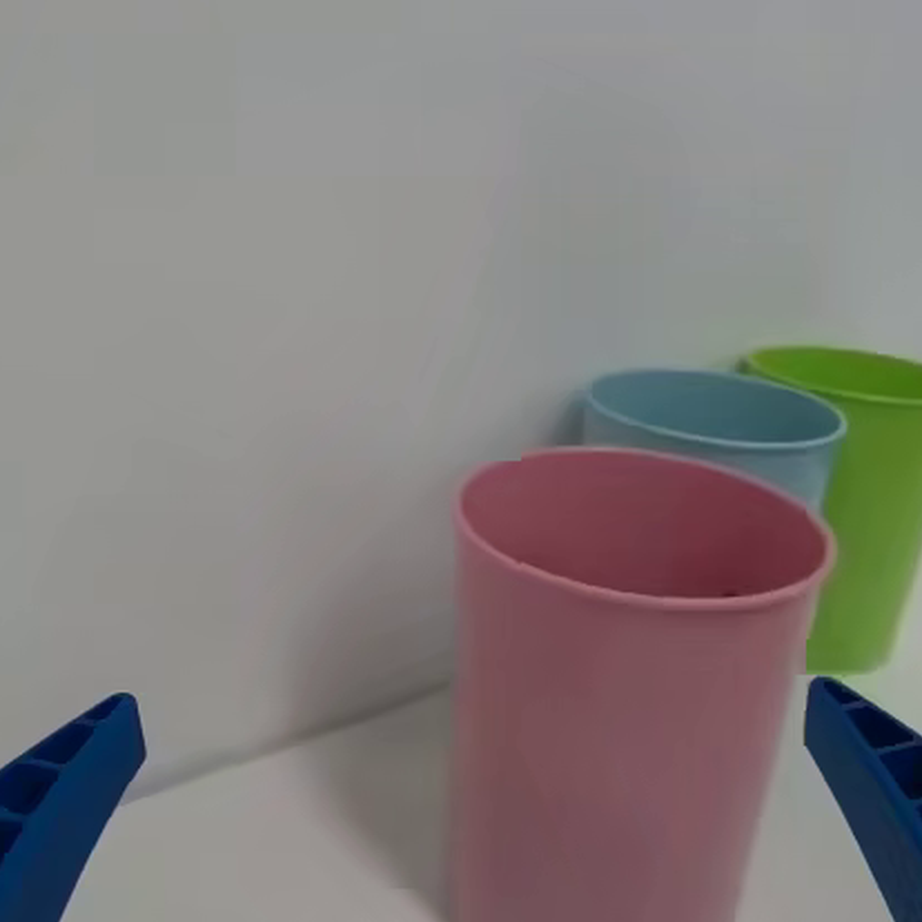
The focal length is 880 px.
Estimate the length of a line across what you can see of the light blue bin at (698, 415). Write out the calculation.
True size ≈ 16.7 cm
Edges: (585, 390), (836, 459)
Apparent size = √((836 − 585)² + (459 − 390)²) = 260 px
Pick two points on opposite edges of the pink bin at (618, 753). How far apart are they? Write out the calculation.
True size ≈ 14.0 cm
Edges: (458, 693), (770, 775)
Apparent size = √((770 − 458)² + (775 − 693)²) = 323 px
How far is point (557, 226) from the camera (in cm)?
55.9
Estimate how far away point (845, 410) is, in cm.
60.2
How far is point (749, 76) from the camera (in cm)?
61.2
